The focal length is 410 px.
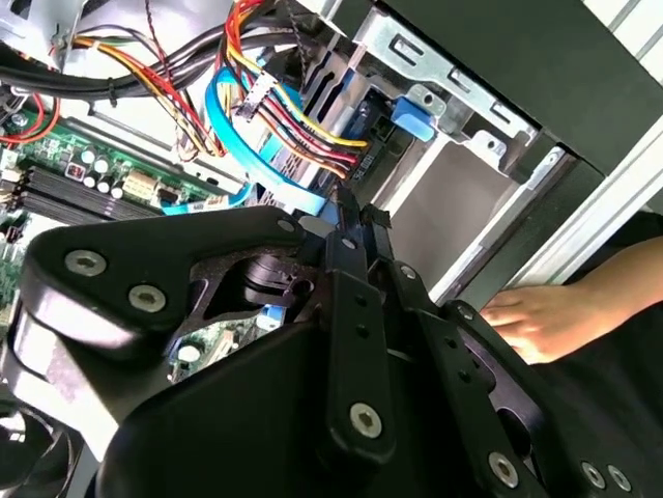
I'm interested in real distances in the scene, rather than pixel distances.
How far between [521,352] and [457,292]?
10.79 inches

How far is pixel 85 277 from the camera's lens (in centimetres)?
6.6

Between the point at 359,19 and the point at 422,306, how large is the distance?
91mm

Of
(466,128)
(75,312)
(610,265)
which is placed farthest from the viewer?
(610,265)

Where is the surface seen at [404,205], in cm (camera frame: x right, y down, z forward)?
(5.3, -2.9, 29.2)

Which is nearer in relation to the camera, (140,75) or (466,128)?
(466,128)

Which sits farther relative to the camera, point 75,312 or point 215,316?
point 215,316

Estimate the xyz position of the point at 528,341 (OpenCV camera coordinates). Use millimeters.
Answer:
(203, 97, 416)

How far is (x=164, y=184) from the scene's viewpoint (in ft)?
0.985

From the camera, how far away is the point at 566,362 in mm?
557

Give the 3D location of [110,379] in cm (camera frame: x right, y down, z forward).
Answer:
(-3.5, 2.1, 6.5)

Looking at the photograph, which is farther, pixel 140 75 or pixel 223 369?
pixel 140 75

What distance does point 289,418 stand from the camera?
2.63 inches

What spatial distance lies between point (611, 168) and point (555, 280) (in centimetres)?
33.0

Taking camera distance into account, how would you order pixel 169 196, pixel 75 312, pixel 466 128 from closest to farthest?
pixel 75 312 < pixel 466 128 < pixel 169 196

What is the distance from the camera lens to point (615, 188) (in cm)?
40.2

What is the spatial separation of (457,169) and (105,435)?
23.0 centimetres

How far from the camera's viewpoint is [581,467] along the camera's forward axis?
7.9 cm

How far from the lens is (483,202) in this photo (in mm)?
209

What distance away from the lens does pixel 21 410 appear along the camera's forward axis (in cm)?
32.6

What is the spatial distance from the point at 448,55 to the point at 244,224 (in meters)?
0.092

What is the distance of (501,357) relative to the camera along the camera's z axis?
10.7cm

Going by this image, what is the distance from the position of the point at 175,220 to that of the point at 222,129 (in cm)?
6.7
